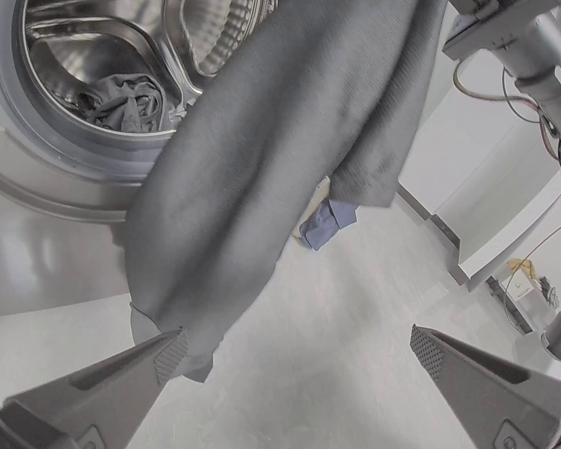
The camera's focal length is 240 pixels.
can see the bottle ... no
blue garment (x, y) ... (325, 217)
